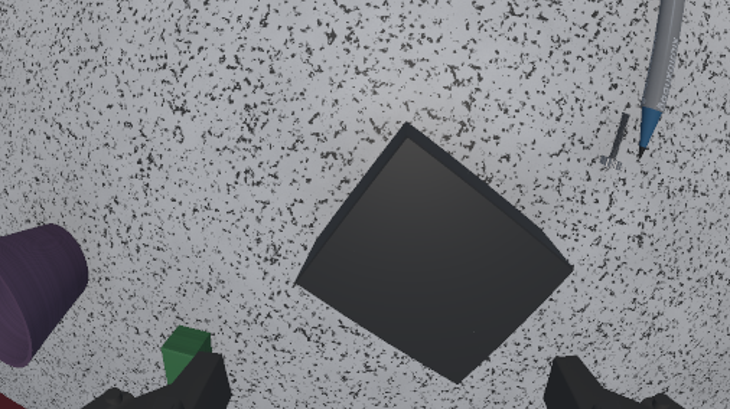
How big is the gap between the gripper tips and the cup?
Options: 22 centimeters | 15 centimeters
22 centimeters
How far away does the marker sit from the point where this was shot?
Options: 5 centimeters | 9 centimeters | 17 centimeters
17 centimeters
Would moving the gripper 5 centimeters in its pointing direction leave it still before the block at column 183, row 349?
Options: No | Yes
Yes
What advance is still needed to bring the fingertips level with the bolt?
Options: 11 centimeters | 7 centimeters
11 centimeters
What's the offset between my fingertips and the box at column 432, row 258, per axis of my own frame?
2 centimeters to the right / 0 centimeters up / 7 centimeters forward
